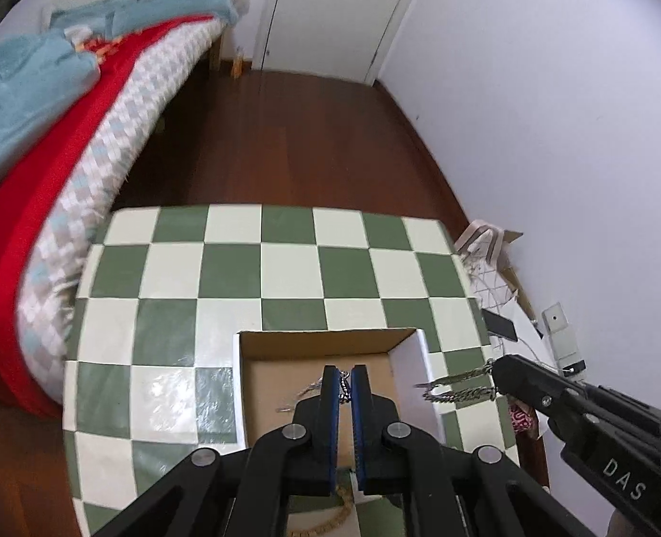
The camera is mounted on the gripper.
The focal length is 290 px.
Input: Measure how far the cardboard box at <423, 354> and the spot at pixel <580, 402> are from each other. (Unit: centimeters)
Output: The cardboard box at <423, 354> and the spot at pixel <580, 402> sit about 17.9 cm from each other.
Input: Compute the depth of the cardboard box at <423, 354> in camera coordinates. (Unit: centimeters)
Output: The photo places the cardboard box at <423, 354> at a depth of 25.8 cm.
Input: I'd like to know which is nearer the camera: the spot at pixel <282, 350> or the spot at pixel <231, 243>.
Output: Between the spot at pixel <282, 350> and the spot at pixel <231, 243>, the one more in the foreground is the spot at pixel <282, 350>.
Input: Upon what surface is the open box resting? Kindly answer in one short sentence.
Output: The open box rests on a table with a green and white checkered covering.
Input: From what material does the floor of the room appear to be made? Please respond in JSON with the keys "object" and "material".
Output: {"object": "floor", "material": "wood"}
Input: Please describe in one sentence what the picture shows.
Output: The picture shows a black gripper reaching towards an open box on a green and white checkered table, with chain-like items held at the right and a bed at the left of the room.
